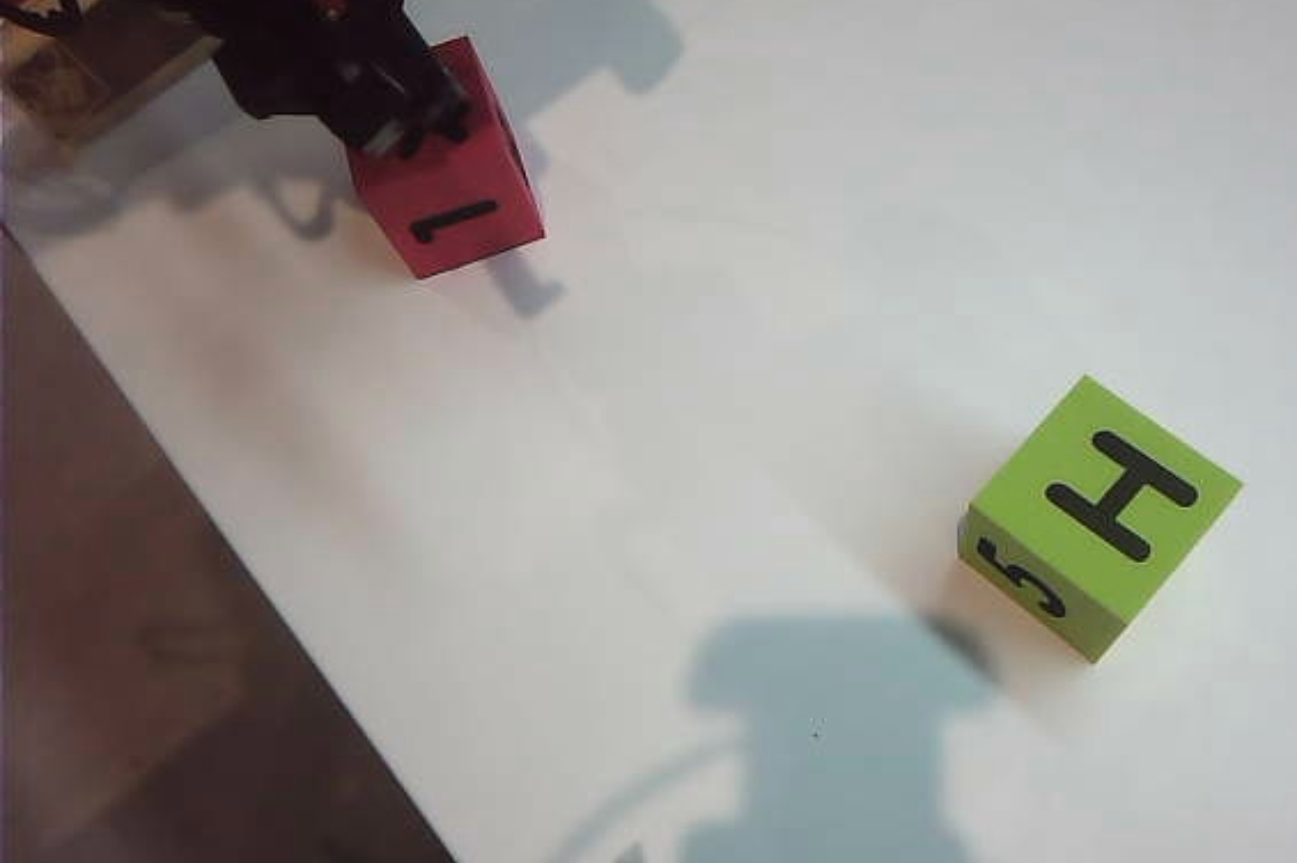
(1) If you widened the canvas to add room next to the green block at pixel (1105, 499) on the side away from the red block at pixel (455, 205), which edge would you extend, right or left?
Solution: right
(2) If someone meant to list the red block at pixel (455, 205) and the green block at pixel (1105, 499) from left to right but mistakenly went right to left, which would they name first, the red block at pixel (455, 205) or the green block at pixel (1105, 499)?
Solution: the green block
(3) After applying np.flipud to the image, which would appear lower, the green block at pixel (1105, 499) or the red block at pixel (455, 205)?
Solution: the red block
